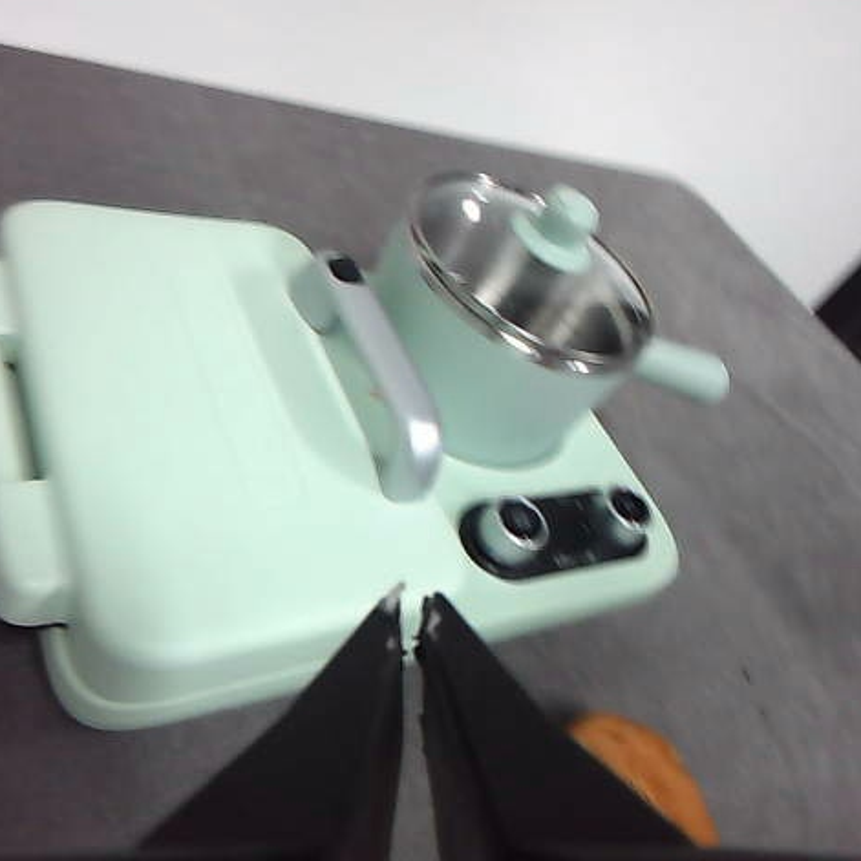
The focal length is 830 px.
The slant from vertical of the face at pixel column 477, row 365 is 1°.
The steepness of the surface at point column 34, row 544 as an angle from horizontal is 10°.
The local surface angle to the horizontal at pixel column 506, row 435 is 89°.
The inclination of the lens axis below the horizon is 39°.
